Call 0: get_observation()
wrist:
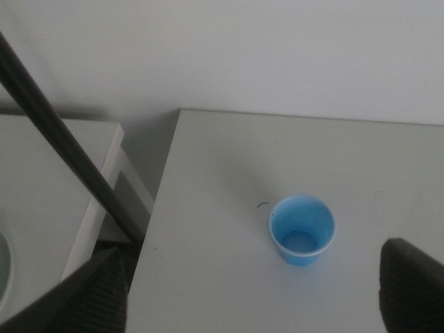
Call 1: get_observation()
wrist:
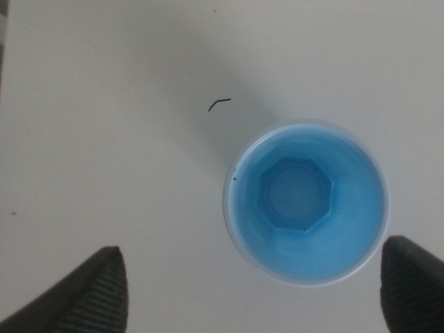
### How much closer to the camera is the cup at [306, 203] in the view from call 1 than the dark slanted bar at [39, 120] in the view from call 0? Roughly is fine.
7 cm.

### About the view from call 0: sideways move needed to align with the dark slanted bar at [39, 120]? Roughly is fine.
16 cm left.

